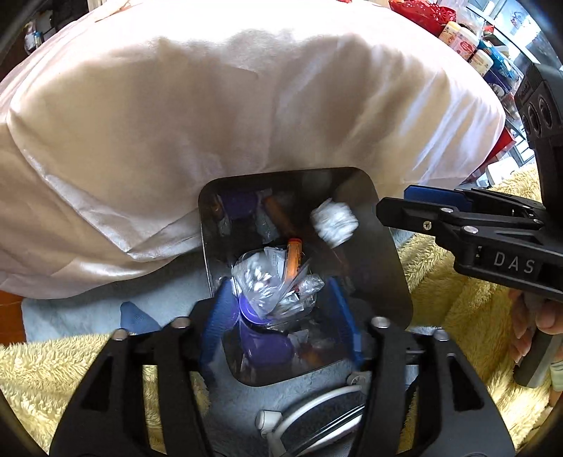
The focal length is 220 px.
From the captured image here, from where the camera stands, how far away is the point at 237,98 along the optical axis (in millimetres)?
103

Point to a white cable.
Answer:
[317,399]

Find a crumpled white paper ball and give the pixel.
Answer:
[334,221]

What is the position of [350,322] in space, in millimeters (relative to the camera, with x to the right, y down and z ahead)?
(29, 39, 80)

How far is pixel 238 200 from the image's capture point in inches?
7.74

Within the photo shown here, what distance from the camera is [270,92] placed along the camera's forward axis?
0.106 meters

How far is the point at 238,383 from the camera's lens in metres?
0.320

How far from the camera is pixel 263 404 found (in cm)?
30.9

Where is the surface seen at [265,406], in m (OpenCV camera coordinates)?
(-0.030, 0.341, 0.307)

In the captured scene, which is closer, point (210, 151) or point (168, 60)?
point (168, 60)

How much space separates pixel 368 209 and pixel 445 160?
152 millimetres

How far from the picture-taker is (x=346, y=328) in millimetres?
81

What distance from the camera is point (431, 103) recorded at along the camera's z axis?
136 millimetres

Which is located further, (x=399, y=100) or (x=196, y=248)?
(x=196, y=248)

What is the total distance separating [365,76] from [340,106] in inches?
1.18

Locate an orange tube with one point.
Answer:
[293, 256]

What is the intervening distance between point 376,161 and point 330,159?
0.058 meters

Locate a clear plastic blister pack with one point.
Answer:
[260, 285]

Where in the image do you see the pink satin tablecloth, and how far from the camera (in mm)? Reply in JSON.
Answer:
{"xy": [210, 105], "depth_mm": 101}

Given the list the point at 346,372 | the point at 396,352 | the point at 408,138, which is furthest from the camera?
the point at 346,372

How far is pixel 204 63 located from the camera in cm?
7.5

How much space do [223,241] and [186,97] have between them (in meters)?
0.122

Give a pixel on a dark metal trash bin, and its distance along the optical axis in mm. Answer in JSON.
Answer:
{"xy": [393, 260], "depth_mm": 217}
